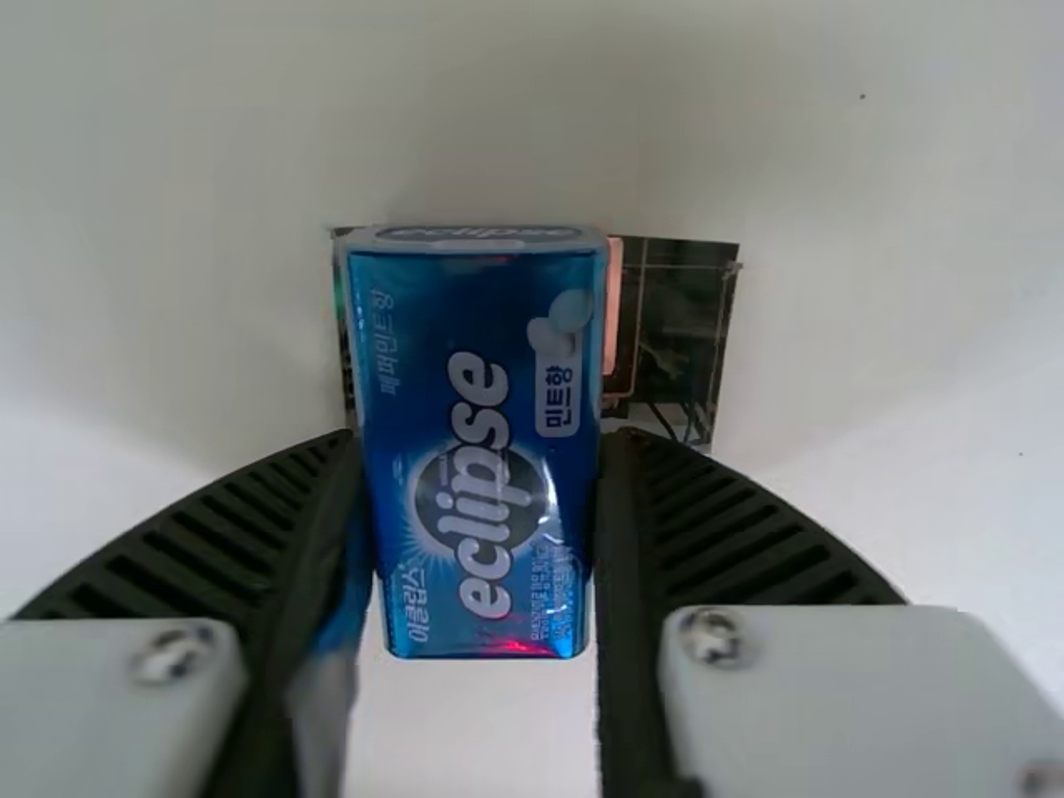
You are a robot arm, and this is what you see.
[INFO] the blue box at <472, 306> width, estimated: 1.5 inches
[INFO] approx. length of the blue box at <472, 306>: 3.0 inches
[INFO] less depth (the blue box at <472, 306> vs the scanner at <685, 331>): the blue box
